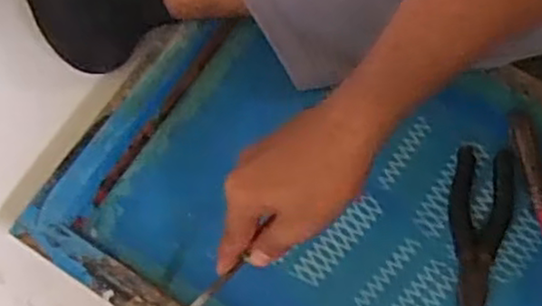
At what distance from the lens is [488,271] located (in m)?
0.536

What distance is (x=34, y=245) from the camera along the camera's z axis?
571 mm

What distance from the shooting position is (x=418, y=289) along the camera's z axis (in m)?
0.542

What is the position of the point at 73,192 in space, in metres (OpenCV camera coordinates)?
(-0.155, 0.033, 0.580)

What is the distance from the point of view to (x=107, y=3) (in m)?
0.614

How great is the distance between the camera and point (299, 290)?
1.824ft

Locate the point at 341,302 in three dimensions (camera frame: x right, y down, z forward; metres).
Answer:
(0.057, 0.122, 0.549)

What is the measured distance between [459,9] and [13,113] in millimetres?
430

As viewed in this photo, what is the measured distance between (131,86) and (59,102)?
87 millimetres

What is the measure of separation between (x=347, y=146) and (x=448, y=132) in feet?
0.606

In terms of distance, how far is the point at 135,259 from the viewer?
572mm

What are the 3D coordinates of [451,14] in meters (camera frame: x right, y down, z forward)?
(0.100, -0.076, 0.378)

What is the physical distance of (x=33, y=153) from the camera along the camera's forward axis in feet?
2.082

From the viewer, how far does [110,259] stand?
56.0 centimetres

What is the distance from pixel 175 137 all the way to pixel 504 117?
28.2cm

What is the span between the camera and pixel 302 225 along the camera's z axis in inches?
17.61

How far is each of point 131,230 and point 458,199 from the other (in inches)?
10.66
